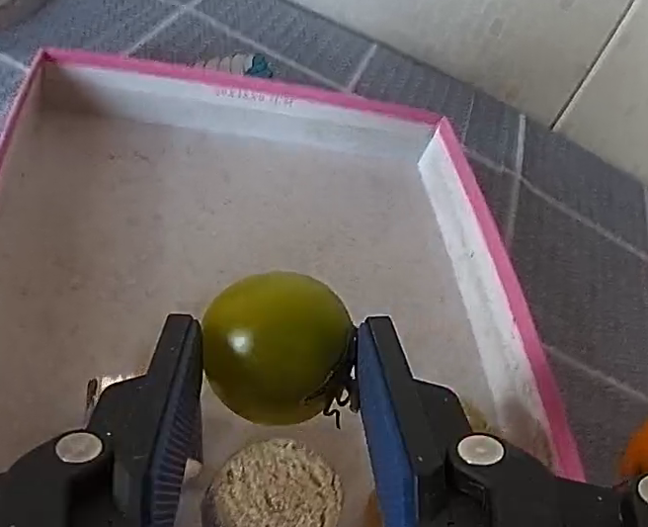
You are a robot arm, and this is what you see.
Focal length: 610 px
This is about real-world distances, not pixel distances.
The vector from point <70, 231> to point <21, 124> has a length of 4.5 cm.
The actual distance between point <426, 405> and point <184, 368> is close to 4.1 cm.
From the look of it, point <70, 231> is 20.5 cm from the camera.
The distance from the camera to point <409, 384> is 10.1 cm.
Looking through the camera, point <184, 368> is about 10.2 cm away.
